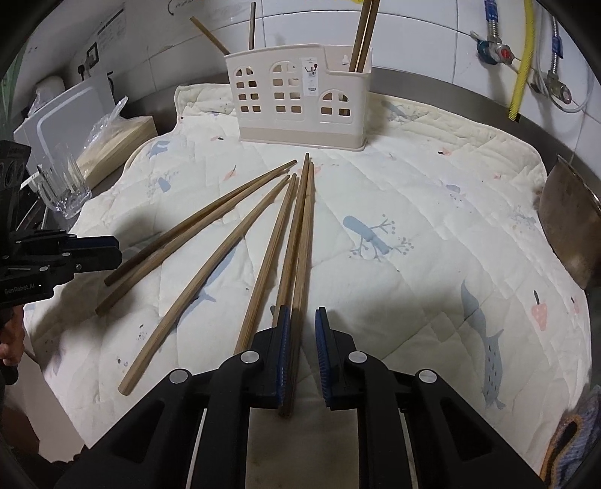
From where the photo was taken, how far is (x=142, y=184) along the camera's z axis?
0.871 feet

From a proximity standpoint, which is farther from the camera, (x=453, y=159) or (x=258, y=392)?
(x=453, y=159)

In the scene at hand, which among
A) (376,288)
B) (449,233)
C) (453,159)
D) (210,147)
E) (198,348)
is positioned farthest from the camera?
(210,147)

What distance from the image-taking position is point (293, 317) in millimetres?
133

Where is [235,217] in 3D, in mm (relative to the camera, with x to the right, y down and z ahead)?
(-58, -34, 200)

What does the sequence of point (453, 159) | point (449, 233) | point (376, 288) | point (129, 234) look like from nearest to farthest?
point (376, 288)
point (449, 233)
point (129, 234)
point (453, 159)

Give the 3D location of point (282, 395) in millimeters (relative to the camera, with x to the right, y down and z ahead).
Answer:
(-6, 46, 67)

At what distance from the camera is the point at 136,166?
308 millimetres

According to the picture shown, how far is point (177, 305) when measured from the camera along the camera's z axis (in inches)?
5.42

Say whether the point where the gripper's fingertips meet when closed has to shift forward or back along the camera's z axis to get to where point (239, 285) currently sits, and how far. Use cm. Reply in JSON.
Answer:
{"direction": "forward", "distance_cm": 2.2}

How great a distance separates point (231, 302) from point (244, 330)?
0.083ft

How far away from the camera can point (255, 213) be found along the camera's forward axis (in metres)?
0.194

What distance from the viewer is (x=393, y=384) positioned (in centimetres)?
6.3

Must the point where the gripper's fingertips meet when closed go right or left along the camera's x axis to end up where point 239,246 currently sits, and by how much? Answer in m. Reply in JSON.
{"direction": "left", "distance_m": 0.048}

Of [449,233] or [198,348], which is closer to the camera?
[198,348]

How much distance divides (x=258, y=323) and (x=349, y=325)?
2.10 inches

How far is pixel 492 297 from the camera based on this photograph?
5.03 inches

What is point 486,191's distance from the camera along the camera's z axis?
0.718ft

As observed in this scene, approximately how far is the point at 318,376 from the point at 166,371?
92mm

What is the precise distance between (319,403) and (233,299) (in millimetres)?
83

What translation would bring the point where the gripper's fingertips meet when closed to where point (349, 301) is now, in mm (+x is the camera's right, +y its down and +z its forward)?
(30, -8, 10)

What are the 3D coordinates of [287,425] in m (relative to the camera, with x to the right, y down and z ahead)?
(-0.006, 0.085, 0.093)

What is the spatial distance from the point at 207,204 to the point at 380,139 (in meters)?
0.258

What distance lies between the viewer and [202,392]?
0.063 m

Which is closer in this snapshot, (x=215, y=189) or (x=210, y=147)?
(x=215, y=189)

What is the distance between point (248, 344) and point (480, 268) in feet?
0.599

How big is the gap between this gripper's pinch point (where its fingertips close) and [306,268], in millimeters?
39
